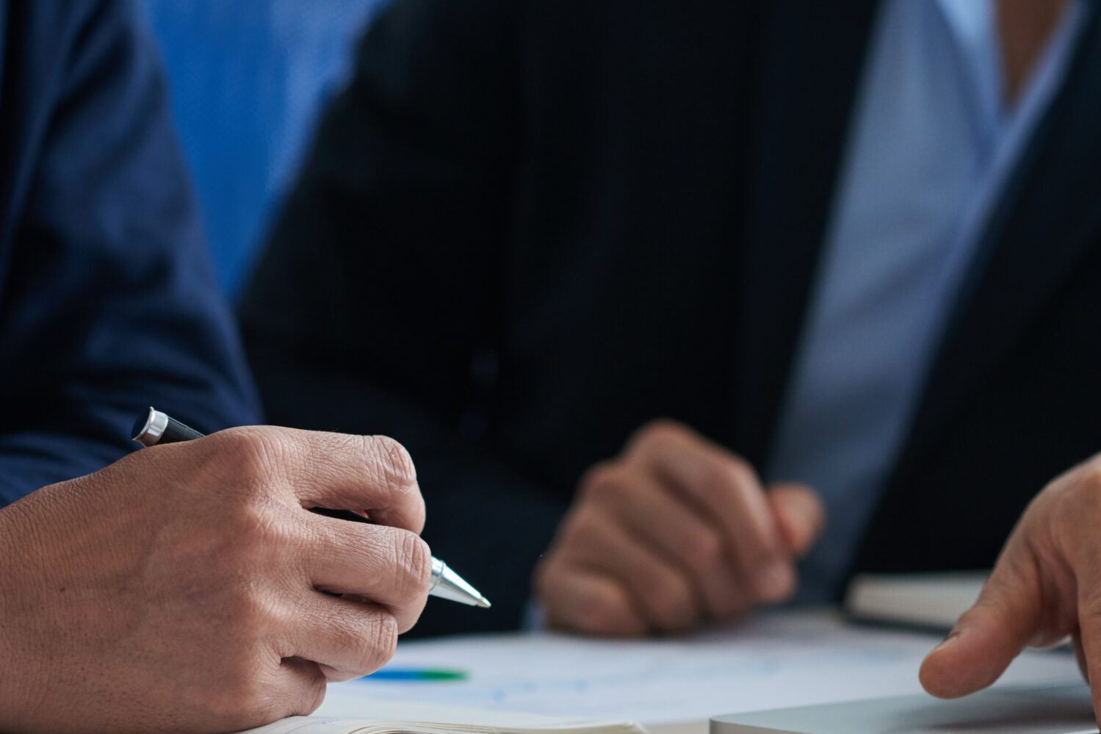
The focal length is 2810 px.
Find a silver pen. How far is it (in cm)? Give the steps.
Position in the image: (437, 570)
Edge pixels: (144, 419), (490, 604)
Size in pixels = sqrt((490 - 144)**2 + (604 - 419)**2) = 392 px
Physical size ~ 10.1 cm
Distance from the camera = focal length * physical size / size in pixels = 2810 * 10.1 / 392 = 72.4 cm
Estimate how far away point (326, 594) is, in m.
0.701
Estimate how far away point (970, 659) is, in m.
0.725
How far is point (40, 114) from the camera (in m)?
0.938
